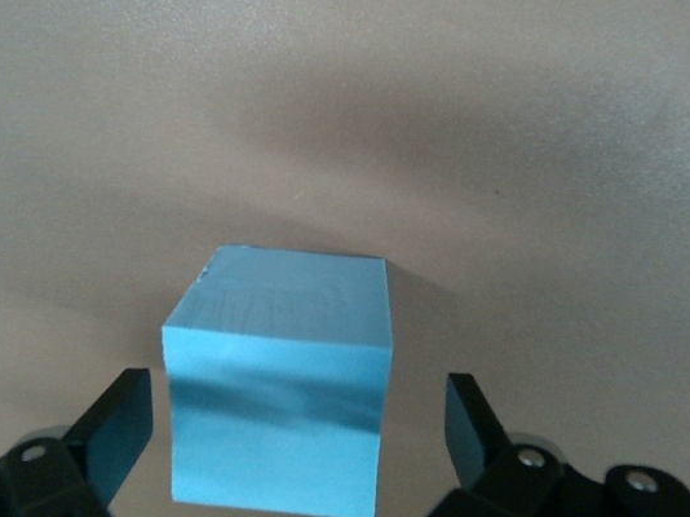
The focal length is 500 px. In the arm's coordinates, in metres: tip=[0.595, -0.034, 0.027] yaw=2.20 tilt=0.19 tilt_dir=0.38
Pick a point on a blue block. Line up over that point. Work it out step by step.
Blue block: at (282, 402)
Going straight down, the gripper lands at: (299, 401)
Gap right in the image ≈ 0.000 m
Gap up in the image ≈ 0.022 m
Image right, in the arm's axes = (cos(yaw), sin(yaw)) = (cos(2.20), sin(2.20)) = (-0.589, 0.808)
Image up, in the arm's axes = (-sin(yaw), cos(yaw)) = (-0.808, -0.589)
Move = gap right × image right + gap up × image up = 0.000 × (-0.589, 0.808) + 0.022 × (-0.808, -0.589) = (-0.018, -0.013) m
New position = tip + move = (0.595, -0.034) + (-0.018, -0.013) = (0.577, -0.047) m
Distance to move = √((-0.018)² + (-0.013)²) = 0.022 m
Lined up before moving (within 0.02 m)? 0.022 ≥ 0.02, so no
